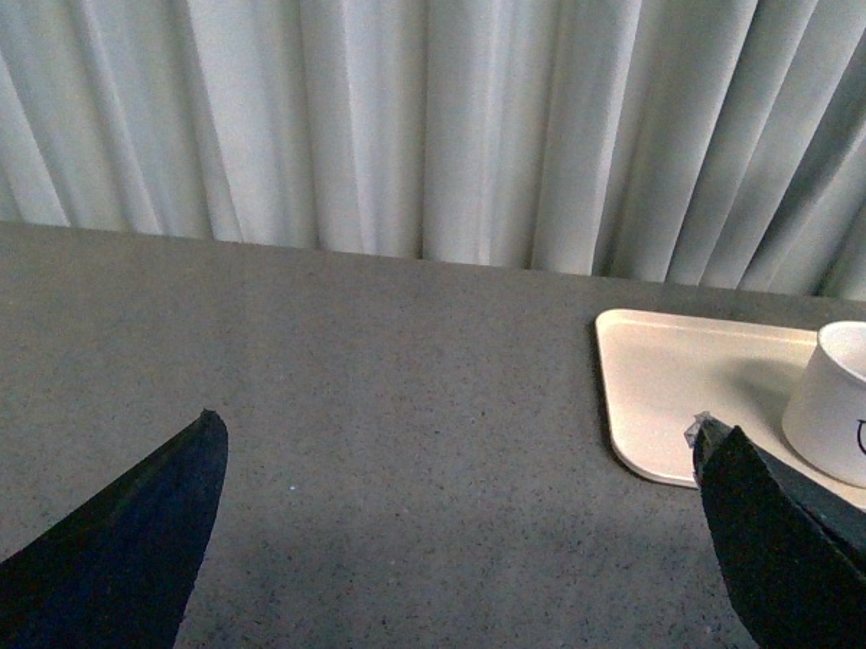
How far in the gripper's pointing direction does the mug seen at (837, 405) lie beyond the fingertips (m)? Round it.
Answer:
About 0.22 m along the axis.
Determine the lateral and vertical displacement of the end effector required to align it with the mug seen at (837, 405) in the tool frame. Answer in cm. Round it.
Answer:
It's 28 cm right and 17 cm down in the gripper's frame.
